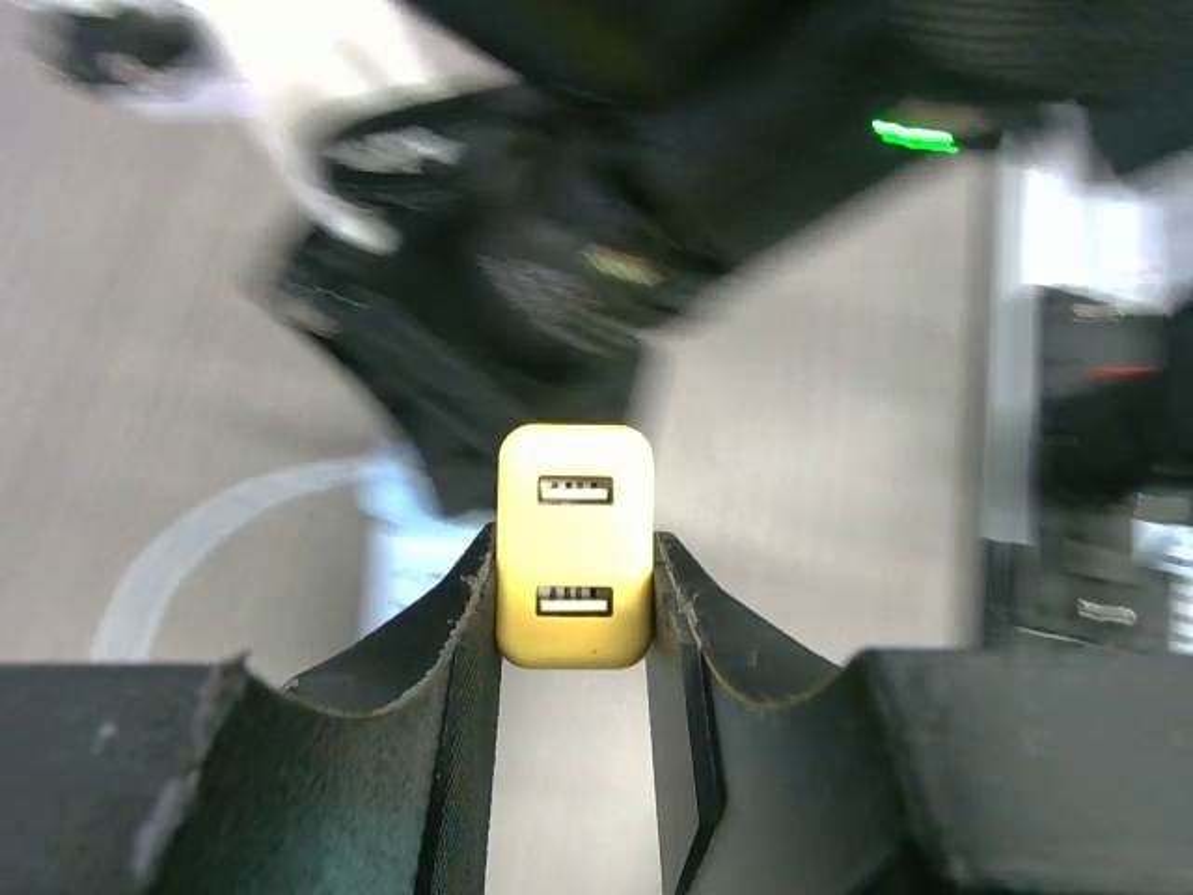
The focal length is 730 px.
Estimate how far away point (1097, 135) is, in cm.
9.1
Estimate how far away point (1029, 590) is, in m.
0.36
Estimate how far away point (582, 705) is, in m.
0.33
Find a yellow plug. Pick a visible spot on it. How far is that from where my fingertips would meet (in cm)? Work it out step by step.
Where the fingertips would meet: at (581, 541), depth ≈ 14.9 cm
Yellow plug: at (573, 483), depth ≈ 11.9 cm
Forward = object depth - fingertip depth = 11.9 - 14.9 = -3.0 cm
Right of the fingertips ≈ -0.1 cm
Down from the fingertips ≈ -1.3 cm
Distance = √(forward² + right² + down²) = √((-3.0)² + (-0.1)² + (-1.3)²) = 3.3 cm
